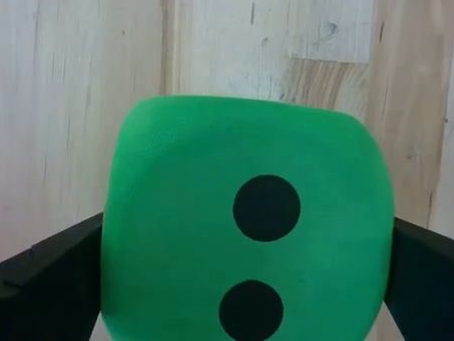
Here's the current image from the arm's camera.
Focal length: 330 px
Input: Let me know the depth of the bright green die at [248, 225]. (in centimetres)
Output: About 8.0 centimeters from the camera.
